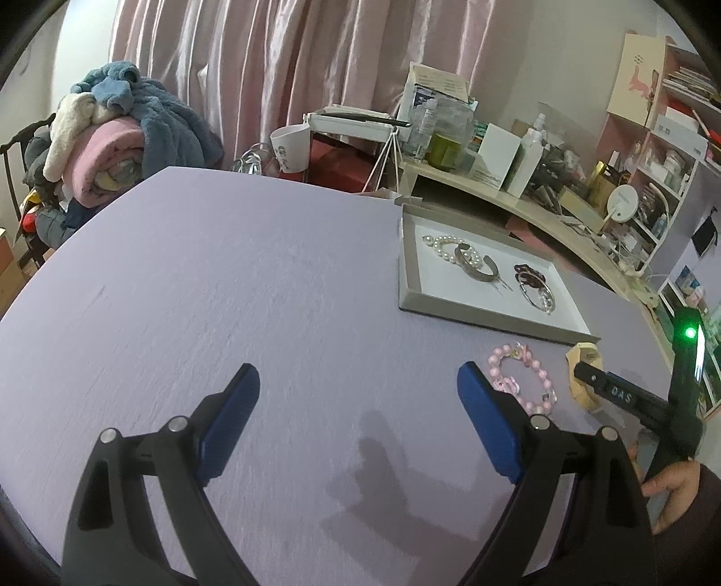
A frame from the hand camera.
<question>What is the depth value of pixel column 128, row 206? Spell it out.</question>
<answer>Thirty-one centimetres</answer>
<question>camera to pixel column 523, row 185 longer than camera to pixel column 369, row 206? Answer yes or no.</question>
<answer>Yes</answer>
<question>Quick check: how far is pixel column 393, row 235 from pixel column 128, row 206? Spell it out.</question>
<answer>Forty-two centimetres</answer>
